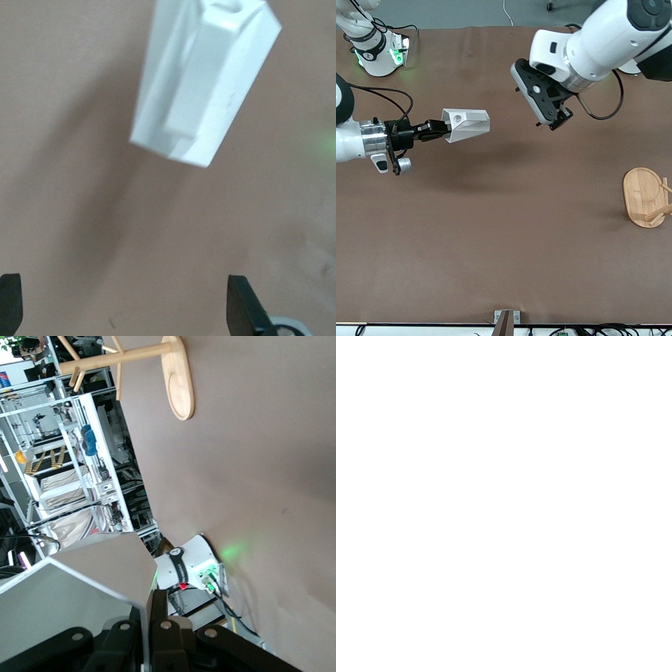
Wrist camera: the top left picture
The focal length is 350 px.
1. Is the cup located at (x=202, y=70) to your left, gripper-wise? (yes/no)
No.
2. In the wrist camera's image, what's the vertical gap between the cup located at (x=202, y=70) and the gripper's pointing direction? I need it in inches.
Up 4.7 in.
